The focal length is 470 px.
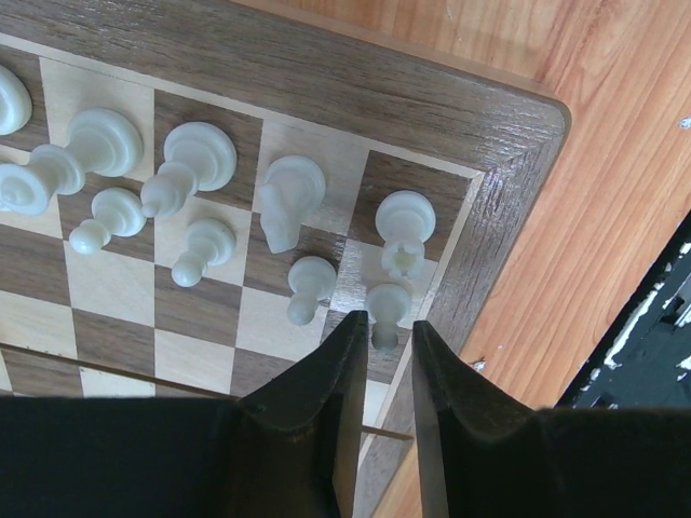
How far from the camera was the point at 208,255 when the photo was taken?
0.147 m

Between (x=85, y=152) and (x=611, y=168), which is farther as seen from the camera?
(x=611, y=168)

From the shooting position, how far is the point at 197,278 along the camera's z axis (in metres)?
0.139

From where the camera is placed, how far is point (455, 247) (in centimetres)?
14.6

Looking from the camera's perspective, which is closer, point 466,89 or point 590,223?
point 466,89

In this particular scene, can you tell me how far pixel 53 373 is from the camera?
0.672 feet

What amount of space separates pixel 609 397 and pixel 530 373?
0.140 feet

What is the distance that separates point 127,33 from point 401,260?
0.303 ft

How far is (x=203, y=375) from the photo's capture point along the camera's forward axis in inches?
7.60

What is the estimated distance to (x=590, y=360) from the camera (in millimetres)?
201

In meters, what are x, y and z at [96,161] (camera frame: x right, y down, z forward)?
(-0.065, -0.026, 0.129)

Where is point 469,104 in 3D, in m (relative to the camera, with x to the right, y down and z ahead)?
(0.033, -0.041, 0.122)

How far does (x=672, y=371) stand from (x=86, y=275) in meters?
0.243

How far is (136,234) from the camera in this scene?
0.159 m

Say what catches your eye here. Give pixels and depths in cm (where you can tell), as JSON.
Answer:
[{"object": "board", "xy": [356, 86], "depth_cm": 12.4}, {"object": "rook", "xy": [403, 221], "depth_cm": 13.5}, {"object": "white pawn", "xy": [385, 302], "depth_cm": 15.3}, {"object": "knight", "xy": [289, 203]}]

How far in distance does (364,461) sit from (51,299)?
0.479ft

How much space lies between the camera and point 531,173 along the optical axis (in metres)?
0.129

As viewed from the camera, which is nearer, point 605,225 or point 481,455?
point 481,455
